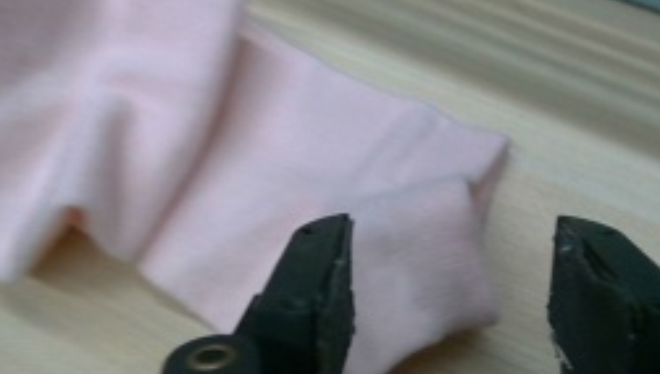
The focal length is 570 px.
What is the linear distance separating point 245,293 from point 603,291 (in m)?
0.09

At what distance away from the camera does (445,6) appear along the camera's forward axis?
0.589ft

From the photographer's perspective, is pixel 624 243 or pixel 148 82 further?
pixel 148 82

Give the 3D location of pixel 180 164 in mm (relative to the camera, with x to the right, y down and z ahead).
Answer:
(-39, -6, 159)

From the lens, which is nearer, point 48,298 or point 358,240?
point 358,240

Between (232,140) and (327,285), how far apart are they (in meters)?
0.10

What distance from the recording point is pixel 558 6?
0.562 ft

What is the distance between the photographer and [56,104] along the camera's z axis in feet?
0.54

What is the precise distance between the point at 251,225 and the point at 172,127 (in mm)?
34

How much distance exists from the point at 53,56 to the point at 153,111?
0.03 m

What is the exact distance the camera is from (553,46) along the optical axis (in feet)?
0.55

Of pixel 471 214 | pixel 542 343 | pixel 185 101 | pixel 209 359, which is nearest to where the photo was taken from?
pixel 209 359

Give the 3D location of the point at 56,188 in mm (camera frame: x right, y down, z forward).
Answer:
(-68, 1, 153)

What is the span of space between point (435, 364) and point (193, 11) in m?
0.11

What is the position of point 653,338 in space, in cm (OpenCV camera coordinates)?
(3.9, 1.8, 6.4)

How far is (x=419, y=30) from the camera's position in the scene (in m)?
0.18

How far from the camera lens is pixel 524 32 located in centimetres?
17.0

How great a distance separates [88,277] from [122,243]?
16mm

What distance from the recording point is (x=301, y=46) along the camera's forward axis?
0.18 meters

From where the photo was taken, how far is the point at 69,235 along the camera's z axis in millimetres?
171

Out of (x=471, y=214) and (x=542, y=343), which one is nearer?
(x=471, y=214)

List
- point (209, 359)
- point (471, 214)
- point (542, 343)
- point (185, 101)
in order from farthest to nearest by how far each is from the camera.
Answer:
point (185, 101) → point (542, 343) → point (471, 214) → point (209, 359)

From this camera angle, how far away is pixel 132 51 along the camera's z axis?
16.4 cm
